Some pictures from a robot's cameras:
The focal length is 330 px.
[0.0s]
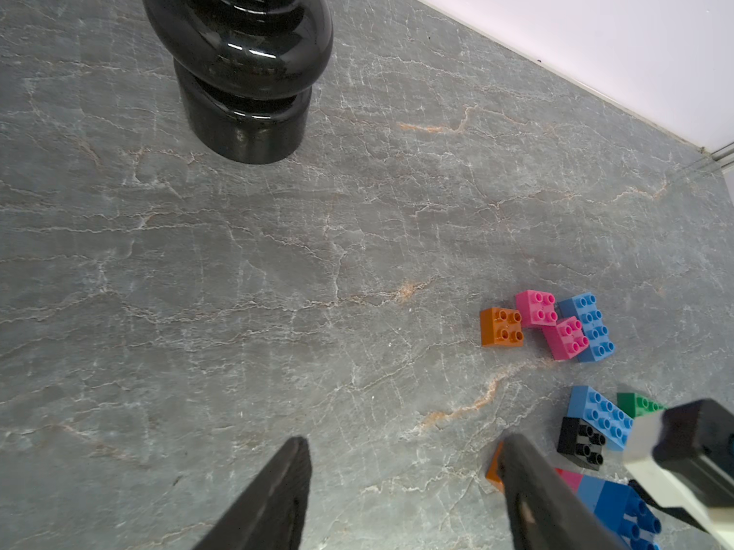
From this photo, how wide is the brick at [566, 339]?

3.7 cm

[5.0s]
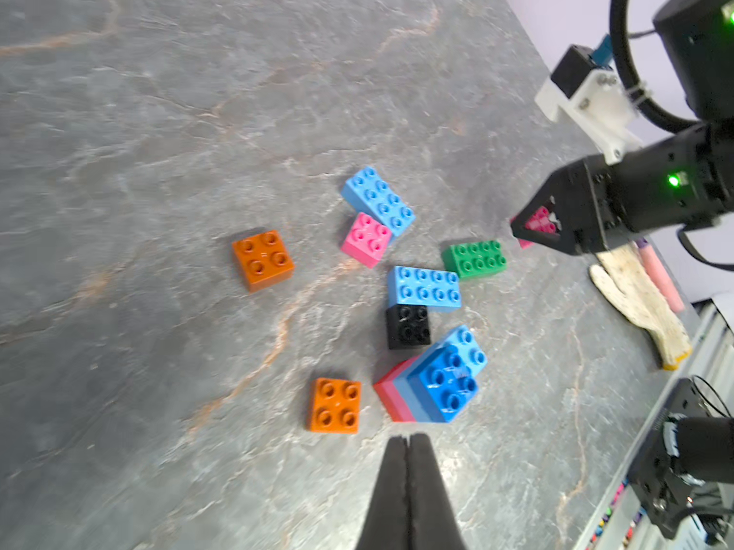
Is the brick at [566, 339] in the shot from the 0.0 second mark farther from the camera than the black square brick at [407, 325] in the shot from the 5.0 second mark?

yes

